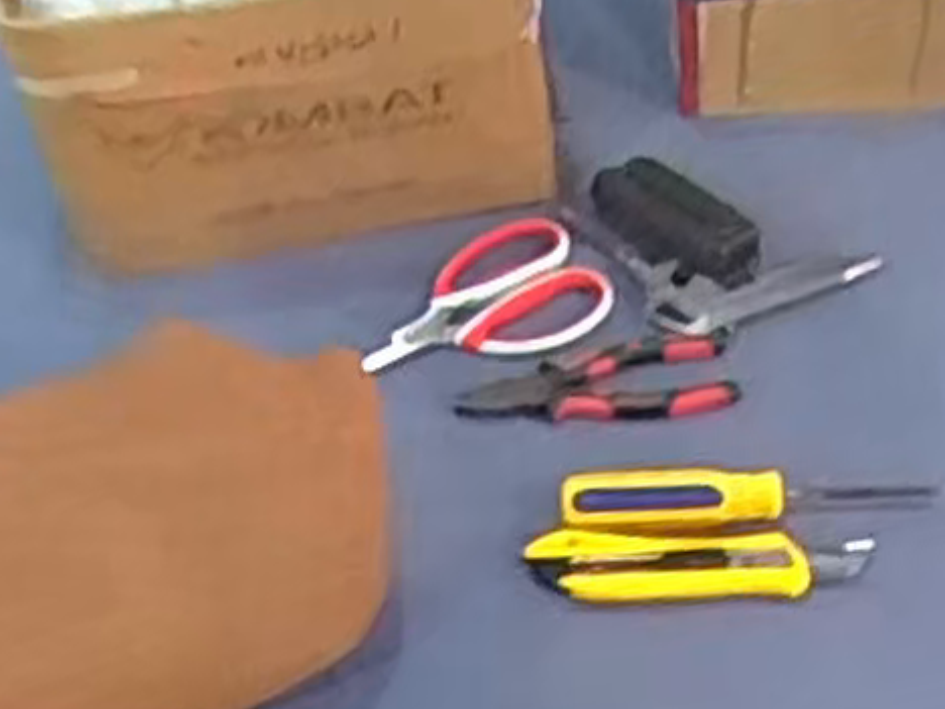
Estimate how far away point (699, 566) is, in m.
0.772
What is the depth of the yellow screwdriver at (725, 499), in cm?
80.4
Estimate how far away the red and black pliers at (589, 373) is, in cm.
86.7
